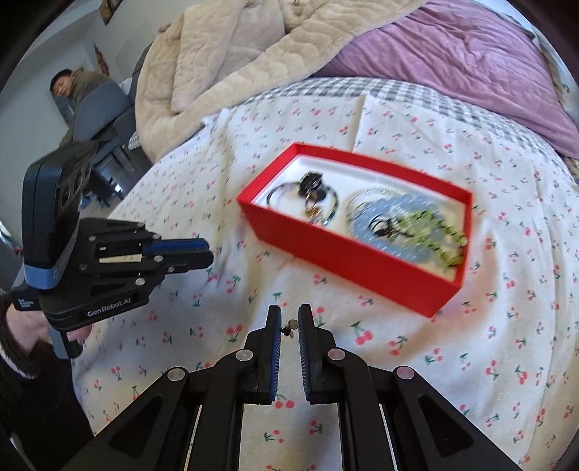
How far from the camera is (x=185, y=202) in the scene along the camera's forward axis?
286mm

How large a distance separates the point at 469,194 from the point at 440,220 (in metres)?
0.041

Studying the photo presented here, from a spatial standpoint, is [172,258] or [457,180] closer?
[172,258]

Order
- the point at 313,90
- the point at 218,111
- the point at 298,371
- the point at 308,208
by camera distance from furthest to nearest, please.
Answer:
the point at 218,111 > the point at 313,90 > the point at 308,208 > the point at 298,371

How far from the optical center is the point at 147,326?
0.182 meters

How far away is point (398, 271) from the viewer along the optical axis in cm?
12.4

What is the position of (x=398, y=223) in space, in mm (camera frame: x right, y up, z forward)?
(78, 23, 147)

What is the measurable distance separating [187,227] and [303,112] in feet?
0.849

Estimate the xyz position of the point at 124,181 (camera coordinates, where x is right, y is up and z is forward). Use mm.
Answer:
(-1732, 764, 1759)

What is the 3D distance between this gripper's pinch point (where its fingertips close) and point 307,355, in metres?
0.052

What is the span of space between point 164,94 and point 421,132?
0.807 meters

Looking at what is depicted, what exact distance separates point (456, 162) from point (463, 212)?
134 mm

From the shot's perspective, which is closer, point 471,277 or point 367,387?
point 367,387

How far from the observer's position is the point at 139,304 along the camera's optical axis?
11.7 cm

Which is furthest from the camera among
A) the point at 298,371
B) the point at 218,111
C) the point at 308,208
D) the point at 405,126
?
the point at 218,111

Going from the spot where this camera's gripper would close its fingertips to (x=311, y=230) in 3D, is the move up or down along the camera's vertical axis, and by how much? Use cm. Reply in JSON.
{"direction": "up", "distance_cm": 5.2}

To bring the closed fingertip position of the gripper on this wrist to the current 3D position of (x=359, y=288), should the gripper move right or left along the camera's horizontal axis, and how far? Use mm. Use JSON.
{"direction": "right", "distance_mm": 52}

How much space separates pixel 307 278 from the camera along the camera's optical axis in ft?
0.585

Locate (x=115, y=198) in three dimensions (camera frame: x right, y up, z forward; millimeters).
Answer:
(-1317, 424, 1261)

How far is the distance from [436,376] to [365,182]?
165 millimetres

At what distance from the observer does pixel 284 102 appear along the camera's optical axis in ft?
1.105

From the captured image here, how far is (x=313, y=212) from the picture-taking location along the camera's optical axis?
7.03 inches

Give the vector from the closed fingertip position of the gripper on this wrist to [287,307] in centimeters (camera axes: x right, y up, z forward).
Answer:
(-0.3, -0.4, 4.1)

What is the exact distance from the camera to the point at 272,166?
7.75 inches

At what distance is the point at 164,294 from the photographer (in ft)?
0.659

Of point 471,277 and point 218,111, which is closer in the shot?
point 471,277
